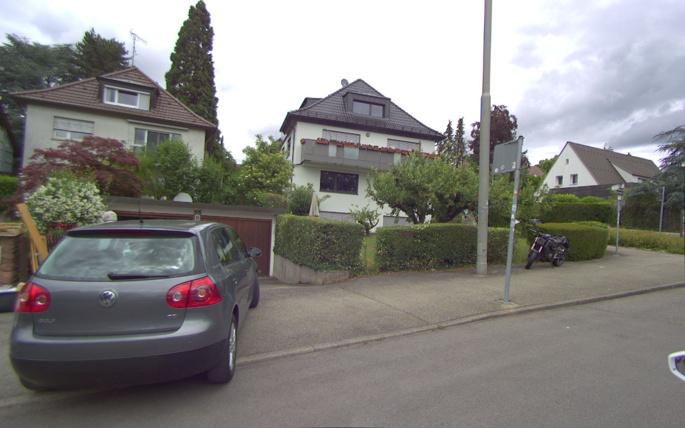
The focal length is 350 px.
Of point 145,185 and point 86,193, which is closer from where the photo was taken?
point 86,193

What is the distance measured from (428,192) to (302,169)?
13.5 meters

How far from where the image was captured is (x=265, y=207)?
12723 millimetres

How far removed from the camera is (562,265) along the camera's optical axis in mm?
10563

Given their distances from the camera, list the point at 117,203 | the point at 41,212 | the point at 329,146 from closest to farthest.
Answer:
1. the point at 41,212
2. the point at 117,203
3. the point at 329,146

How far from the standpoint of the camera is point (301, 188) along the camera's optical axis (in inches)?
827

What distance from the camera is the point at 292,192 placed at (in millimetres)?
20992

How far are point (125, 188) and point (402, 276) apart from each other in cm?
1083

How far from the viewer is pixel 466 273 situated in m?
8.80

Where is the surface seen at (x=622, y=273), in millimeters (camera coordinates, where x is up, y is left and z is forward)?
(-1477, -7432, 9432)

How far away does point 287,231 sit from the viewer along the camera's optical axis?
420 inches

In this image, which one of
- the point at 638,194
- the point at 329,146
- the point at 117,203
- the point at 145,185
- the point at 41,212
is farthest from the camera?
the point at 638,194

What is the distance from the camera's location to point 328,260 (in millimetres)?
8648

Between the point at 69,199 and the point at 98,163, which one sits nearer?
the point at 69,199

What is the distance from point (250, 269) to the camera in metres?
5.64

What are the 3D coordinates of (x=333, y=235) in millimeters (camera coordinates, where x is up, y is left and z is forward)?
(-445, 284, 8640)

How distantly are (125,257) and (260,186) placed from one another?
13904 millimetres

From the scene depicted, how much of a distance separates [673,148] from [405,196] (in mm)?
31078

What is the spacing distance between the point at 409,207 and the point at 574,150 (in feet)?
138

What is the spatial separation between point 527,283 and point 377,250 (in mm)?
3548

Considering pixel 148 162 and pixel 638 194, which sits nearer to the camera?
pixel 148 162

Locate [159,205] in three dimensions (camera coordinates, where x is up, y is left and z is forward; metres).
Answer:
(0.34, 6.12, 11.56)

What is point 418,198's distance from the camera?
43.5 feet
